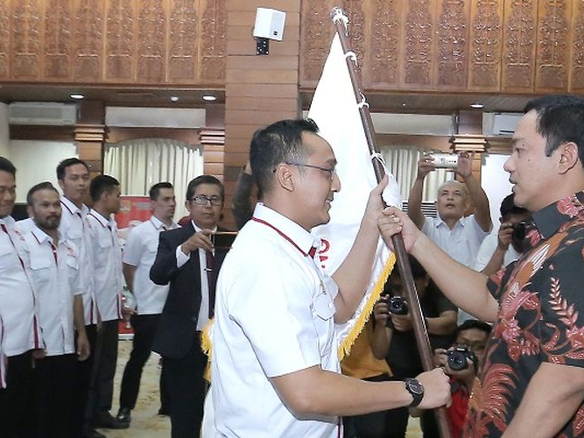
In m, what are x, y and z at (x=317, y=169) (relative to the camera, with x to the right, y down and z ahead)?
(0.06, -0.11, 1.59)

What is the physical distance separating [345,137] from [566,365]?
133cm

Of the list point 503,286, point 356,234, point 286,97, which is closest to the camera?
point 503,286

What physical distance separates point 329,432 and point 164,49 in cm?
543

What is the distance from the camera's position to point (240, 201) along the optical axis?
8.99ft

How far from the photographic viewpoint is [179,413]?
126 inches

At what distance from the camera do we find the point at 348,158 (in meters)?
2.42

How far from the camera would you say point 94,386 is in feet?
14.1

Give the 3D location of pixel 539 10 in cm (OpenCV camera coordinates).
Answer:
(211, -178, 601)

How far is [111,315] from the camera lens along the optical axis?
4457mm

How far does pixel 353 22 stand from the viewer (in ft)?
19.7

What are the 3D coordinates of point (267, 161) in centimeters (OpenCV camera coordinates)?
(-6, -13, 160)

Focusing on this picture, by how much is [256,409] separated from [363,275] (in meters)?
0.64

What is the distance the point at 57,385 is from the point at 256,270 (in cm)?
250

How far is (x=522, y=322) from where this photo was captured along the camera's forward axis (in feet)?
4.58

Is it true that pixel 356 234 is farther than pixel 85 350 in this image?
No

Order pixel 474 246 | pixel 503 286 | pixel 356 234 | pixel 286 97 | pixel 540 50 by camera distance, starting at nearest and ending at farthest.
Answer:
pixel 503 286
pixel 356 234
pixel 474 246
pixel 286 97
pixel 540 50

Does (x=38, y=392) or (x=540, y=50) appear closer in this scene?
(x=38, y=392)

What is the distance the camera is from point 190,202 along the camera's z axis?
342 cm

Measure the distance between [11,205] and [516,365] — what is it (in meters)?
2.56

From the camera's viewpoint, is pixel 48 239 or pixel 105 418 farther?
pixel 105 418

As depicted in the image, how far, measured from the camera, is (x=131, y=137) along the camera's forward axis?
8.33 meters

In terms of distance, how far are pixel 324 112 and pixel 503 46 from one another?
4.14m
